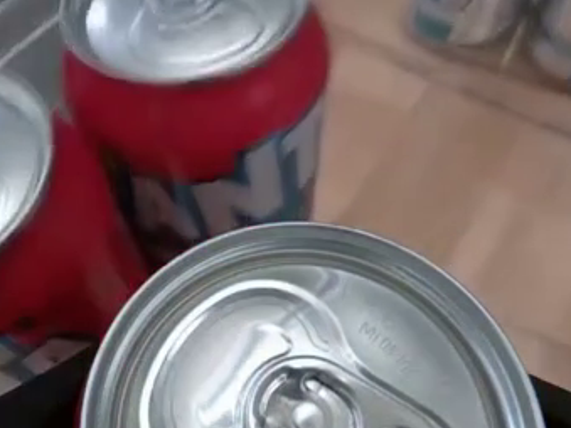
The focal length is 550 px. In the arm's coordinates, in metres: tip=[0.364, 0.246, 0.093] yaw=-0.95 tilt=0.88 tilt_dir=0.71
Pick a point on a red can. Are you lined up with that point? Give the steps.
Red can: pixel (317, 408)
Going straight down, the gripper lands at: (262, 374)
Offset right in the image: about 0.008 m
Offset up in the image: about -0.020 m
Image right, in the arm's axes = (cos(yaw), sin(yaw)) = (cos(-0.95), sin(-0.95)) = (0.582, -0.813)
Image up, in the arm's axes = (-sin(yaw), cos(yaw)) = (0.813, 0.582)
Move = offset right * image right + offset up * image up = 0.008 * (0.582, -0.813) + (-0.020) * (0.813, 0.582) = (-0.012, -0.018) m
Goal = tip + move = (0.364, 0.246) + (-0.012, -0.018) = (0.352, 0.228) m
Length of the move = sqrt((-0.012)^2 + (-0.018)^2) = 0.022 m
Lined up (within 0.02 m)? 0.022 >= 0.02, so no
